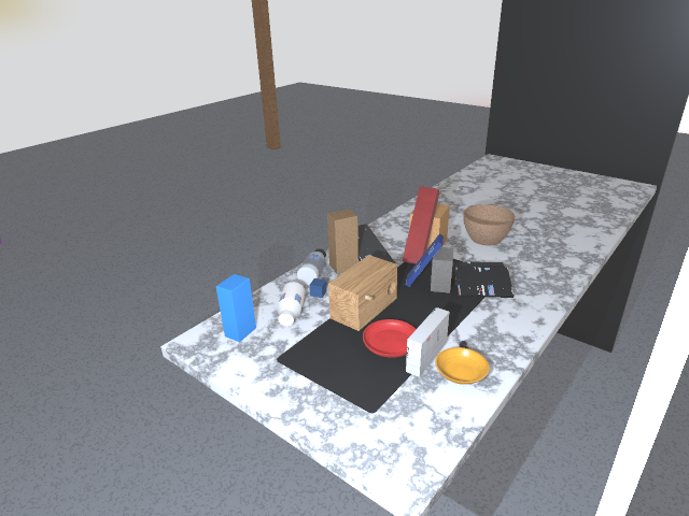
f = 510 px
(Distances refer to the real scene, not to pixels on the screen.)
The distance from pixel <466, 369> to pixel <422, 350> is 97 mm.
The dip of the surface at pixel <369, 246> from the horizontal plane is 13°.
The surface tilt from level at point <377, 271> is 1°.
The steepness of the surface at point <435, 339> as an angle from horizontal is 90°.
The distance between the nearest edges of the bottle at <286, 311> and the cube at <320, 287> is 20 mm.
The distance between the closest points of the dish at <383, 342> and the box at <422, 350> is 9 mm.
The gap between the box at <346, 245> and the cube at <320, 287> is 74 mm.
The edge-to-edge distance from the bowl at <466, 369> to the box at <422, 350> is 10 mm.
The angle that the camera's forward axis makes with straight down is 61°.
